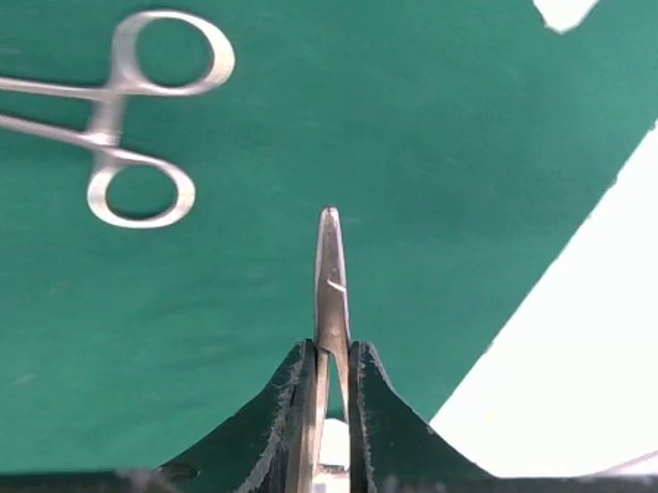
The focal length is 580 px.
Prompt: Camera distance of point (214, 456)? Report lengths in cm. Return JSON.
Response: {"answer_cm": 7.8}

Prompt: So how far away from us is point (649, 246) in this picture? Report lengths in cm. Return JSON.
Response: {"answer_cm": 34.7}

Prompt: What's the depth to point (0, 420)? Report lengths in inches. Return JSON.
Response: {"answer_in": 8.3}

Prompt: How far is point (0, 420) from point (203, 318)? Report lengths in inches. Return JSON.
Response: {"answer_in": 3.1}

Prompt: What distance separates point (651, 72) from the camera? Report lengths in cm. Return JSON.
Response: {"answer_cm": 24.6}

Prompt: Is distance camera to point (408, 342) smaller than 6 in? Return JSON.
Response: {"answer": false}

